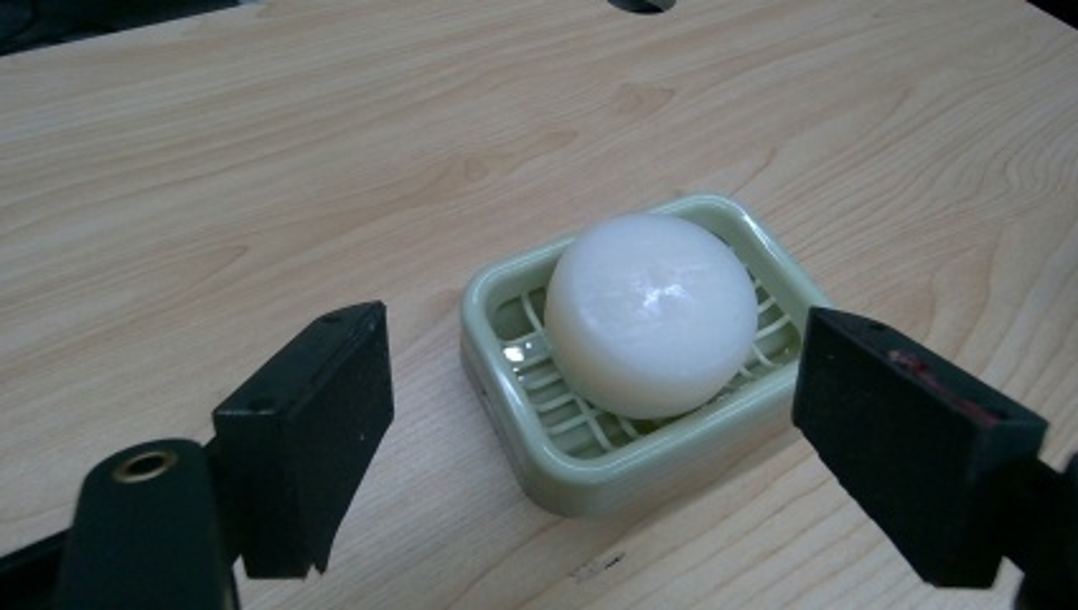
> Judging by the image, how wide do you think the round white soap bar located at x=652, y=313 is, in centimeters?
6.5 cm
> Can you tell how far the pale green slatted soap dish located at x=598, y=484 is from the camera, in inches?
6.3 in
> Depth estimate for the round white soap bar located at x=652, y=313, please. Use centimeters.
16.3 cm
